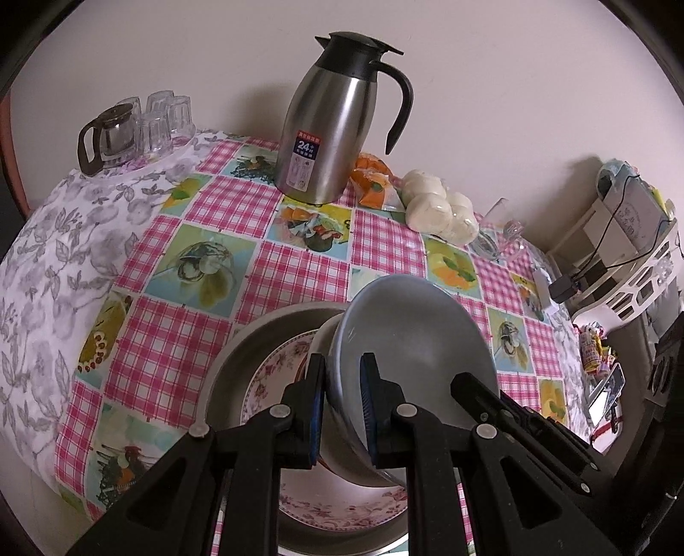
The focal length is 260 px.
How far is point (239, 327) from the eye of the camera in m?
0.264

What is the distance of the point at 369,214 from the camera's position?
433 millimetres

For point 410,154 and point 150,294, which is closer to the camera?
point 150,294

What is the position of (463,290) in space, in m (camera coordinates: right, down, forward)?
(0.203, -0.006, 0.405)

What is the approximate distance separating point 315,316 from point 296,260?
12.5cm

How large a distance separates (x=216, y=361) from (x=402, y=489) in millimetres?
194

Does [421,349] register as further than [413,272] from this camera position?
No

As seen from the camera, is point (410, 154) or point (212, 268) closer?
point (212, 268)

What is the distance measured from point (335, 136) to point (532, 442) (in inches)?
14.82

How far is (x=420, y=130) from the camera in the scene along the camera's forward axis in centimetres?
46.7

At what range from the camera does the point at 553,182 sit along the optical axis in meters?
0.497

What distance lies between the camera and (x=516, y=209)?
1.942 feet

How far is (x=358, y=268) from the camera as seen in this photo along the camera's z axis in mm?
361

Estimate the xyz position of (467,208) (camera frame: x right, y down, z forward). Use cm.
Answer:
(23.2, -15.7, 42.7)

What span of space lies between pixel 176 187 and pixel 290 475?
424 millimetres

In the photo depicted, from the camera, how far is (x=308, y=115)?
11.44 inches

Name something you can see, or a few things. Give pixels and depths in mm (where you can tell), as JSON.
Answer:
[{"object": "steel thermos jug", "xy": [329, 124], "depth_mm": 298}, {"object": "pale blue bowl", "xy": [419, 337], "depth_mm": 155}, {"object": "small glass pot", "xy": [128, 128]}, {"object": "grey metal basin", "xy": [265, 337], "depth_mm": 206}, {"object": "floral plate", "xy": [273, 372], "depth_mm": 203}, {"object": "white rack", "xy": [619, 256]}]

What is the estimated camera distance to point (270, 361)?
0.198 metres
